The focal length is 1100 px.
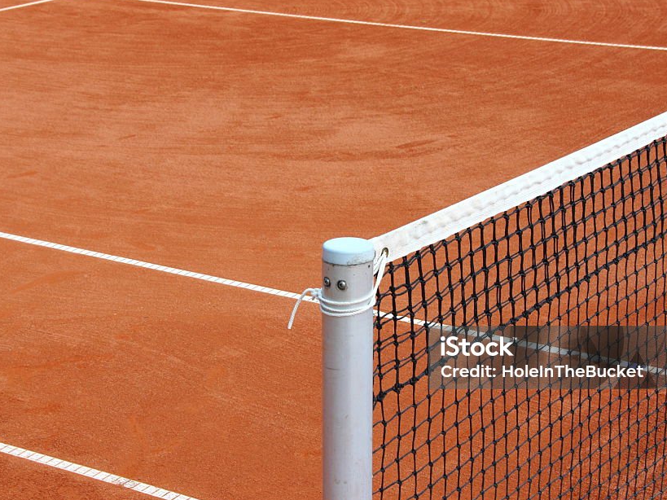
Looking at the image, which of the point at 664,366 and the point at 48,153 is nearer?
the point at 664,366

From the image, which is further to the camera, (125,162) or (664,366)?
(125,162)

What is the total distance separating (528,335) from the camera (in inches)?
303

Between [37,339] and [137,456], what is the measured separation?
191 centimetres

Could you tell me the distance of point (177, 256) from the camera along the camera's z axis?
9587 mm

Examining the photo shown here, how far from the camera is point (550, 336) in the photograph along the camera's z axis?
7.70 meters

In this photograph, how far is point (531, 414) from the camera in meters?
6.91

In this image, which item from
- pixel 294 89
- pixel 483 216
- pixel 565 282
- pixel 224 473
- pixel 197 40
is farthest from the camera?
pixel 197 40

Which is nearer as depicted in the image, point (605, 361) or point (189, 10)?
point (605, 361)

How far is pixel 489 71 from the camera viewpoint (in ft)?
52.0

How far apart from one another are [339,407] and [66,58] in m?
14.3

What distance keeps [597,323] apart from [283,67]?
31.4 ft

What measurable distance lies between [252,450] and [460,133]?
23.5 feet

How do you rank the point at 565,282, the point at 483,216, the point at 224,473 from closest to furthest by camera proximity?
1. the point at 483,216
2. the point at 224,473
3. the point at 565,282

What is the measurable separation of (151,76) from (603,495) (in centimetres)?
1114

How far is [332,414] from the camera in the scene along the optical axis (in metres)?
3.63

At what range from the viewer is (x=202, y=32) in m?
18.4

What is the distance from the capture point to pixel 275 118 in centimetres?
1372

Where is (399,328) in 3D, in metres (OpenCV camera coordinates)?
(0.49, 0.59, 8.22)

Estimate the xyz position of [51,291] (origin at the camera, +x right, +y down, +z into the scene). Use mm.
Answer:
(-2285, 334, 8987)

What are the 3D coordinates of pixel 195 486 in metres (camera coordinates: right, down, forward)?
(-0.80, 1.36, 6.35)

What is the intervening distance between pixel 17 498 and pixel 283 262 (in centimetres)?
370

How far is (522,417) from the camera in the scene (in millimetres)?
6923
